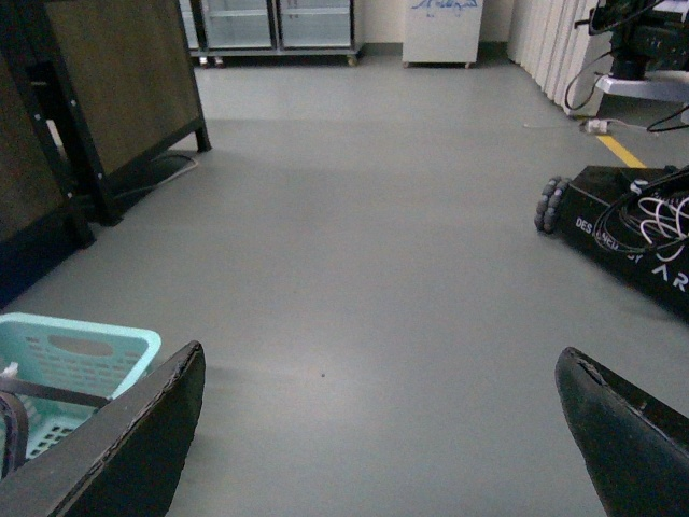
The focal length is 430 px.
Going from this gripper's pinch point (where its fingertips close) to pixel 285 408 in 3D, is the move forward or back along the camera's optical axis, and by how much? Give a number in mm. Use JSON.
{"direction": "forward", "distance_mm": 620}

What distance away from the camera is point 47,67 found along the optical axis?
99.7cm

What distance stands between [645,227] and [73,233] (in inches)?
53.56

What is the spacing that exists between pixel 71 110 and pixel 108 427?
4.071 feet

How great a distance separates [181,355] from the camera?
89 millimetres

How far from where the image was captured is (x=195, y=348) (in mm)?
93

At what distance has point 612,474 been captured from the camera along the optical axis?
0.268 ft

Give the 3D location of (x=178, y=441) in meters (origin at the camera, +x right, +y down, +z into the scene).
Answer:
(-0.033, 0.036, 0.085)

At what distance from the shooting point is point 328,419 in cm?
70.1

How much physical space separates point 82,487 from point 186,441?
30 millimetres

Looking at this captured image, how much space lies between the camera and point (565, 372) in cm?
9.6

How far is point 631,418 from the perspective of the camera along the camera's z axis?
0.08m

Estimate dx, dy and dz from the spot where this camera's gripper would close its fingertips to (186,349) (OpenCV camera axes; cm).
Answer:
(-4.1, -0.4, -0.9)

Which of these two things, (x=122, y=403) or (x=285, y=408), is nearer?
(x=122, y=403)

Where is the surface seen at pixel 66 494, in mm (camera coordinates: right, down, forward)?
(-38, 32, 58)

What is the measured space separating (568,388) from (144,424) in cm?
8.7

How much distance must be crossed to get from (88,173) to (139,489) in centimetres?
129.0

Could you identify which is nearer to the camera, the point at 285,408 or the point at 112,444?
the point at 112,444

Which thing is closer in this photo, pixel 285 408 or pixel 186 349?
pixel 186 349

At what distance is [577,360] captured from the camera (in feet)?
0.30

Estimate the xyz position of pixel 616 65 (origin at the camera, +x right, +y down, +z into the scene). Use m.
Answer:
(0.633, -0.463, 0.990)

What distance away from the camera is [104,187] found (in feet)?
3.92

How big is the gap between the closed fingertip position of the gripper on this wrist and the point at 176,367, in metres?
0.04

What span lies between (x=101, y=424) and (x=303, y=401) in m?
0.70
